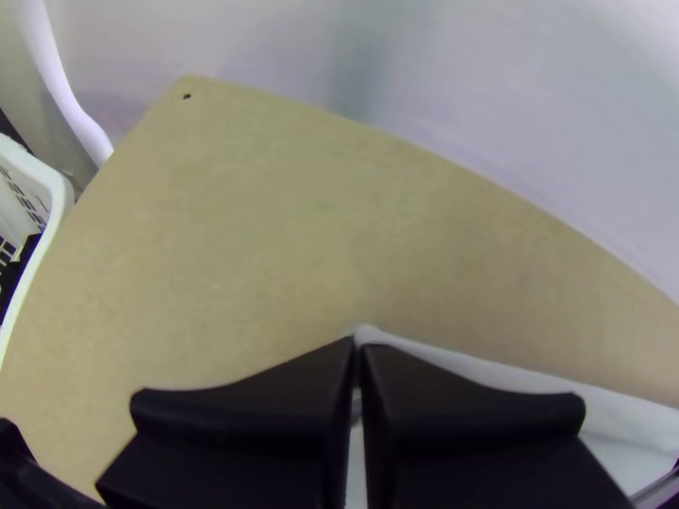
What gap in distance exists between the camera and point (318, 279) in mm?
177

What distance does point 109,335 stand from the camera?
0.491 ft

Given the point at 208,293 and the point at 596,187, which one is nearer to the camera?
the point at 208,293

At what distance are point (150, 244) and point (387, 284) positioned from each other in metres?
0.14

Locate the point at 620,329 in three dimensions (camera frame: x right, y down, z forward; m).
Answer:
(0.225, 0.060, 0.184)

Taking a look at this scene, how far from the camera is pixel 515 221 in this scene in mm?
208

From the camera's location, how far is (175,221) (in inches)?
7.14

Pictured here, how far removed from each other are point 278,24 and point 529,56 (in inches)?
8.85

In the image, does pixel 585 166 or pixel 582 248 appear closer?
pixel 582 248

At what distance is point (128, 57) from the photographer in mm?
310

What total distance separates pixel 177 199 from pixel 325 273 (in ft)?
0.35

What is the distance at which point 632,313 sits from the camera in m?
0.19

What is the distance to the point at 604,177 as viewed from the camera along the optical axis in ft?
0.80

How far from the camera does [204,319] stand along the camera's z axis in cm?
16.1

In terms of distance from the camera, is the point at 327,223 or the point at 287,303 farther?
the point at 327,223

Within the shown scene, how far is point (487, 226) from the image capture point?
8.00 inches

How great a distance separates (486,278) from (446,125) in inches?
6.99

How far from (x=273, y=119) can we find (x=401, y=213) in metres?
0.12

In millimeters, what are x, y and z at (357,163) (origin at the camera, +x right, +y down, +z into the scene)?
(12, -61, 211)

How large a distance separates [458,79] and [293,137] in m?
0.16

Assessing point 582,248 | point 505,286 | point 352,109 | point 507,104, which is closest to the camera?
point 505,286

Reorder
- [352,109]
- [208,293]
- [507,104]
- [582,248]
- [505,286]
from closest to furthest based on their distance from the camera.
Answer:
1. [208,293]
2. [505,286]
3. [582,248]
4. [507,104]
5. [352,109]

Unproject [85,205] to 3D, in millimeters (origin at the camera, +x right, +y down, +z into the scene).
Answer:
(-183, -36, 179)
